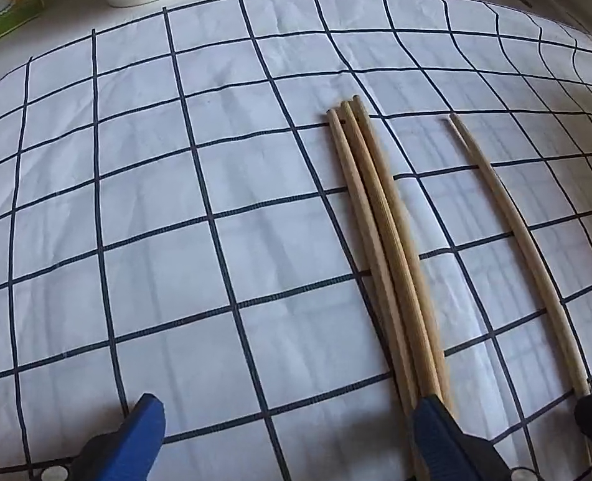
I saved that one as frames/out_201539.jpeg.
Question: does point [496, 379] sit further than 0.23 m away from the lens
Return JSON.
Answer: {"result": false}

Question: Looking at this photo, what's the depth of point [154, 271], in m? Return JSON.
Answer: {"result_m": 0.138}

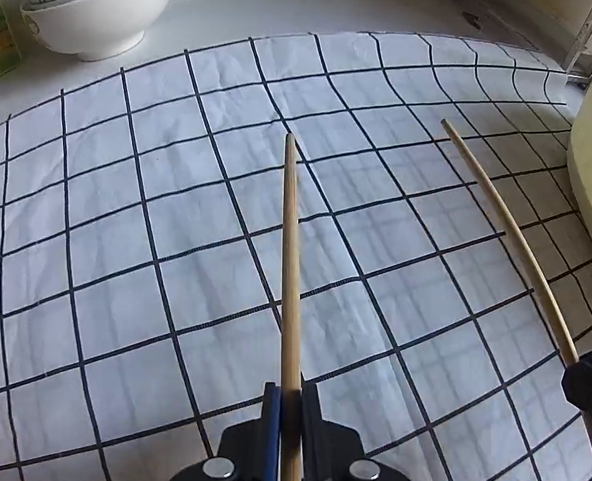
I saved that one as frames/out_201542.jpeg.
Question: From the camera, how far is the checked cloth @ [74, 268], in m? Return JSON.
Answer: {"result_m": 0.173}

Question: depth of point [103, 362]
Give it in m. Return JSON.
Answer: {"result_m": 0.150}

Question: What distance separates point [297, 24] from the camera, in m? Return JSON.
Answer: {"result_m": 0.329}

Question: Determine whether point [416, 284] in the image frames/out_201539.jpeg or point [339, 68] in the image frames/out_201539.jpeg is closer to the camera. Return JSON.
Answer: {"result": "point [416, 284] in the image frames/out_201539.jpeg"}

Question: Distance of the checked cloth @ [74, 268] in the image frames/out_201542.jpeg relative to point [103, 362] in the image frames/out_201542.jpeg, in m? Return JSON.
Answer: {"result_m": 0.055}

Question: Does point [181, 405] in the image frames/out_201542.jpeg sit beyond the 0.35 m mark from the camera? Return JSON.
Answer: {"result": false}

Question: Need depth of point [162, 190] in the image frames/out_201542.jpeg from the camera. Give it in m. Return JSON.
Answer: {"result_m": 0.202}

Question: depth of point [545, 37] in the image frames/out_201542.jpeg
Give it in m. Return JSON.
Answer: {"result_m": 0.346}

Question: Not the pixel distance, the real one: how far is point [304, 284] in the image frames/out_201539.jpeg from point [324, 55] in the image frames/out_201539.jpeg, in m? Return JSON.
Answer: {"result_m": 0.145}

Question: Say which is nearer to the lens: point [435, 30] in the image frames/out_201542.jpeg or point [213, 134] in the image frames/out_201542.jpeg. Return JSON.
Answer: {"result": "point [213, 134] in the image frames/out_201542.jpeg"}

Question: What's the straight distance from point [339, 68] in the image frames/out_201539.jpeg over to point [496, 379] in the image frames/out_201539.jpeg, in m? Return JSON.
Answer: {"result_m": 0.178}

